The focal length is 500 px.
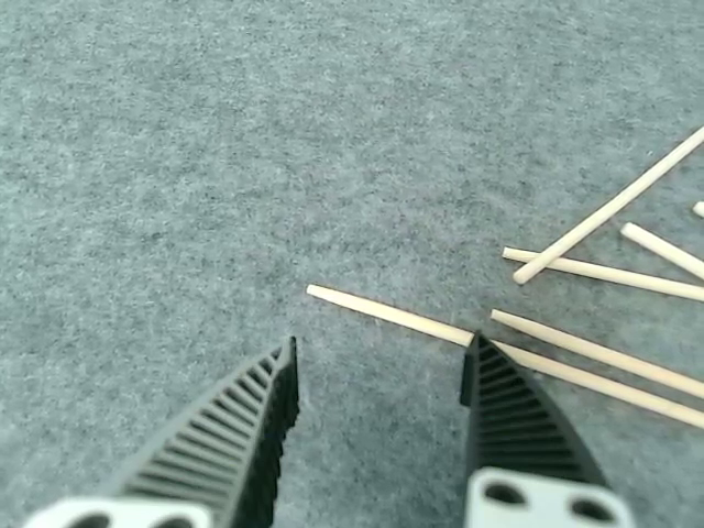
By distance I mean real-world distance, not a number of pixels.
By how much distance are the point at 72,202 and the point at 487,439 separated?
0.20 metres

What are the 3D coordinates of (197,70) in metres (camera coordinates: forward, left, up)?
(0.242, 0.073, 0.094)

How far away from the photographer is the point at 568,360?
193mm

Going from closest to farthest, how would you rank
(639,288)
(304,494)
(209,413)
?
(209,413) → (304,494) → (639,288)

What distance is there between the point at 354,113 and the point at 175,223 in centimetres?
9.6

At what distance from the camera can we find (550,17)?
0.27 metres

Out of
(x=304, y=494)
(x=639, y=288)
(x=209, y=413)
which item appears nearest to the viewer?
(x=209, y=413)

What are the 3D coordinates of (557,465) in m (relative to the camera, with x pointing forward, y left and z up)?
(0.086, -0.036, -0.035)

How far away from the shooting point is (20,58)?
24.5cm

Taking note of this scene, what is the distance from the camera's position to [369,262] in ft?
0.67

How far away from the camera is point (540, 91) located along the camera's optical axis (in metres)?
0.24

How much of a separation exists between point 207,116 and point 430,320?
13.9cm

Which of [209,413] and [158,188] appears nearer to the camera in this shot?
[209,413]

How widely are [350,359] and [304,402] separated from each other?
23 mm

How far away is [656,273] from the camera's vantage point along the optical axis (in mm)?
217

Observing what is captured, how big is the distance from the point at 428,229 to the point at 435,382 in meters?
0.07

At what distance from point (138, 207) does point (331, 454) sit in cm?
12.9

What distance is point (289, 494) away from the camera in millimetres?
168

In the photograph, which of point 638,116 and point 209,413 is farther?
point 638,116

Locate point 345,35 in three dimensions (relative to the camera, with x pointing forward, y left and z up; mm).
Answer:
(255, 2, 117)

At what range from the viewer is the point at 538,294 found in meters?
0.21

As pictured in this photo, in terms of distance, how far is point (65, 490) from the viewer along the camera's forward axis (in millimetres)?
165
